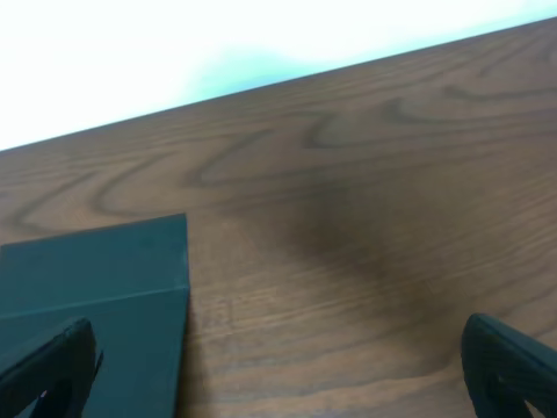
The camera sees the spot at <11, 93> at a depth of 41.7 cm.
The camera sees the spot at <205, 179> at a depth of 40.2 cm.
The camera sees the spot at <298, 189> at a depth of 38.6 cm.
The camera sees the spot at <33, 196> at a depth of 41.2 cm.
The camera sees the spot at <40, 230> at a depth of 39.3 cm.
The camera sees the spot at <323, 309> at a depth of 33.2 cm.
